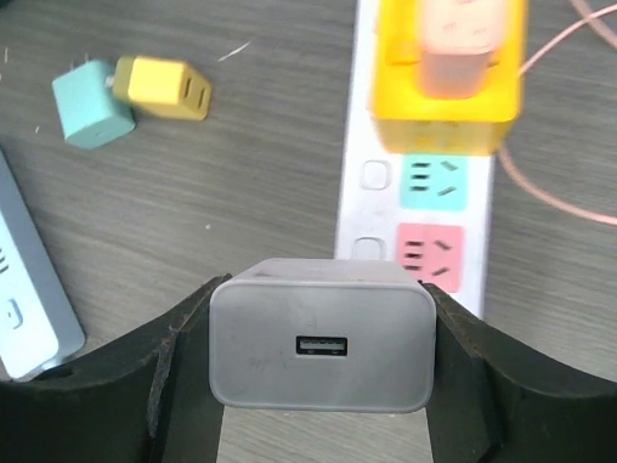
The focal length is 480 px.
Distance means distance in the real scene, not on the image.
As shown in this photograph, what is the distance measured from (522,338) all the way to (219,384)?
19.8cm

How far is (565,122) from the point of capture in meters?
0.256

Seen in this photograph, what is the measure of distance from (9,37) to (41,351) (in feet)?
0.781

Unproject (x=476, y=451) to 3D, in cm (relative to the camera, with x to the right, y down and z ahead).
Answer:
(2.9, 3.8, 8.0)

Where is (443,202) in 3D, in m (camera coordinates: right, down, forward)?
(0.070, -0.015, 0.242)

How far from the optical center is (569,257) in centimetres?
25.0

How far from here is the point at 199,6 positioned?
12.86 inches

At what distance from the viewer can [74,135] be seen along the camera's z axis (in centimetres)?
31.6

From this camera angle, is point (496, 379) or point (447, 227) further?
point (447, 227)

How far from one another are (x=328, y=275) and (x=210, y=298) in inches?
1.17

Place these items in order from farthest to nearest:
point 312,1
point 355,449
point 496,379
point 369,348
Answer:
point 312,1 > point 355,449 > point 369,348 > point 496,379

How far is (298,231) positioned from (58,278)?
17.4 cm

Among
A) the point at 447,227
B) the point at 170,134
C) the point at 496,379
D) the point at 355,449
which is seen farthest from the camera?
the point at 170,134

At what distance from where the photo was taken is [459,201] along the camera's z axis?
0.786 feet

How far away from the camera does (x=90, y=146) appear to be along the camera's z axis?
0.335 meters

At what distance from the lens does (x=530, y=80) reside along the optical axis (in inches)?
10.35

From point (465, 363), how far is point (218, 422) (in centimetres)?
6.7

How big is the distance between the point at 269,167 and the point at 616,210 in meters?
0.201

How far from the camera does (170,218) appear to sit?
319 millimetres

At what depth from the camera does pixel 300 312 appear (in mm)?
111

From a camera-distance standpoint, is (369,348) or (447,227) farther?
(447,227)

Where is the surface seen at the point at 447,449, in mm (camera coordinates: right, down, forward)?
(31, 48, 102)

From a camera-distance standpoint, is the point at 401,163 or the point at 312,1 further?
the point at 312,1
